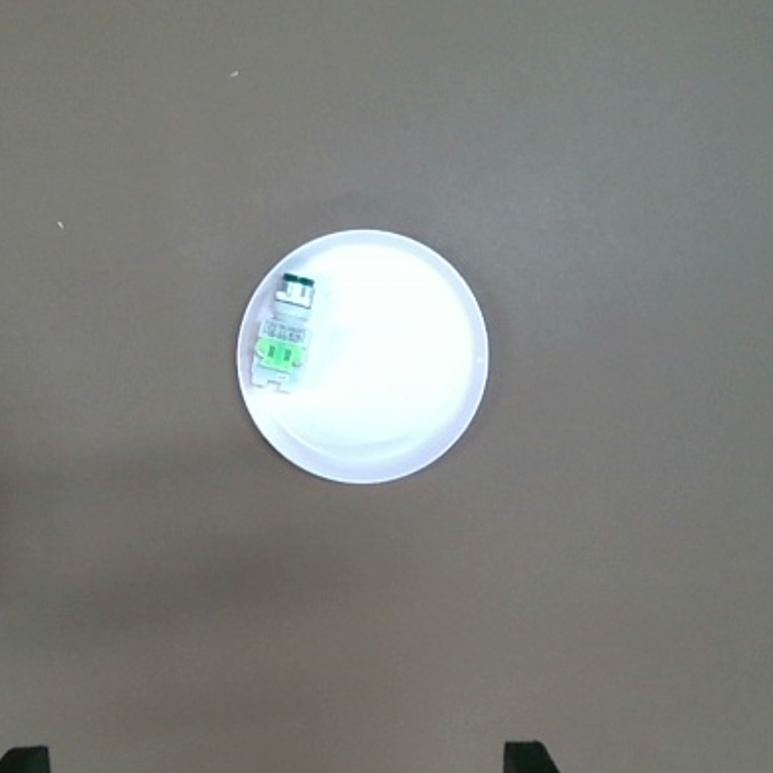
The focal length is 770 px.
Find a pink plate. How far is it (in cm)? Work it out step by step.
Location: (393, 405)
Edges: (362, 230), (362, 484)
Apparent size = 484 − 230 = 254 px
Physical size ≈ 18.6 cm
Depth = focal length × physical size / apparent size = 770 × 18.6 / 254 = 56.4 cm
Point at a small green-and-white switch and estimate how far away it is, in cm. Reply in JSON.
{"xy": [284, 335], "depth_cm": 54.9}
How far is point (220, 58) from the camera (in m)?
0.543
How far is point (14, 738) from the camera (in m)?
0.647
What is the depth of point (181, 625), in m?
0.623
